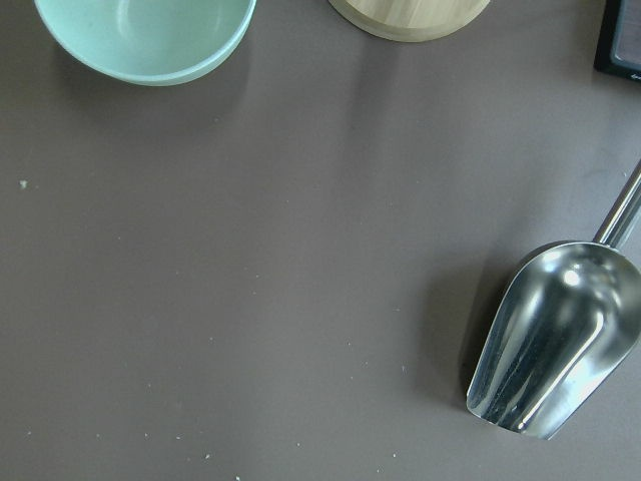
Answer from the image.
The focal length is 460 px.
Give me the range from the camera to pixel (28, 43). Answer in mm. 323 mm
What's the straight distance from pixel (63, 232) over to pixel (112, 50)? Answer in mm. 129 mm
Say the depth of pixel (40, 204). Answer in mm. 322 mm
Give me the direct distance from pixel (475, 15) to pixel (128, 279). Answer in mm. 316 mm
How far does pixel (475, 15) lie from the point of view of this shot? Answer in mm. 342 mm
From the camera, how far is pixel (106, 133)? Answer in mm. 326 mm
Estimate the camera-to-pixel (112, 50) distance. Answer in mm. 307 mm
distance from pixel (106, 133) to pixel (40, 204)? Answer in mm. 67 mm
